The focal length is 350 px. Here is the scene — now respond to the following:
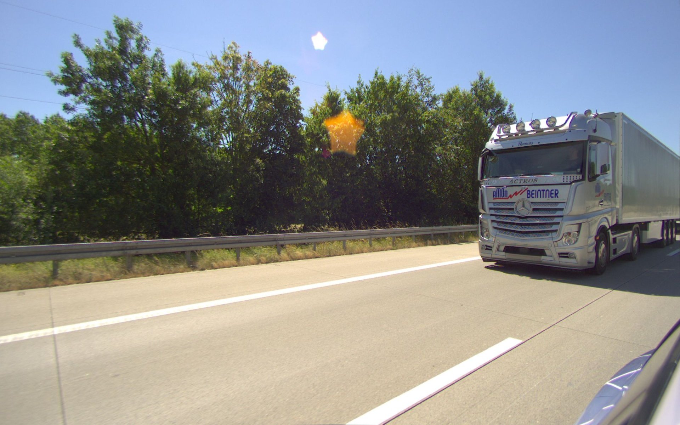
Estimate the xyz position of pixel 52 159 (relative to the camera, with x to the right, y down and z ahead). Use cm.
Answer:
(-941, -157, 1169)

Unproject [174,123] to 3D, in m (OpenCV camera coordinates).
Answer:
(-5.52, -2.79, 12.07)

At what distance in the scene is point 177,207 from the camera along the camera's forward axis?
44.4ft

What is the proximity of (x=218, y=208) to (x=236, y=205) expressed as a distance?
47.2 inches

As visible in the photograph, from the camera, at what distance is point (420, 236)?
618 inches

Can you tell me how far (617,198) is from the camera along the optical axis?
8.85 metres

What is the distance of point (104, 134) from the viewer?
12.7 metres

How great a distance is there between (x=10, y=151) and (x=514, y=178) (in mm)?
14452

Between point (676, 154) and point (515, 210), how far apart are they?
11.4 metres

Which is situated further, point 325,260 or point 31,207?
point 31,207

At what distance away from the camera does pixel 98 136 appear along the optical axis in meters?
12.5

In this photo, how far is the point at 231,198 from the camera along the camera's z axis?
14.2 meters

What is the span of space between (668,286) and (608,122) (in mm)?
3755

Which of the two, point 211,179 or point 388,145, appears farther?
point 388,145

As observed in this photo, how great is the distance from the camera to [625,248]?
9.40 metres

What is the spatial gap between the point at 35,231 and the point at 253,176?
7227mm

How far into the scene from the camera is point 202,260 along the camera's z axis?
9.27 metres

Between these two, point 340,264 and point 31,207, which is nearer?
point 340,264

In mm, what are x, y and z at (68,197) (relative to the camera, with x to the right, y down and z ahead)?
(-8832, -355, 11612)

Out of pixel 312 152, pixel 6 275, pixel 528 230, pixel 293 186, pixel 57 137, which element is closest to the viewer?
pixel 6 275

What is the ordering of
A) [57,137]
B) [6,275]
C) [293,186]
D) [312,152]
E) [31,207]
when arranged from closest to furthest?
1. [6,275]
2. [31,207]
3. [57,137]
4. [293,186]
5. [312,152]

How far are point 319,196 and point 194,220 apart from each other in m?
6.54

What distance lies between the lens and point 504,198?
8.89 m
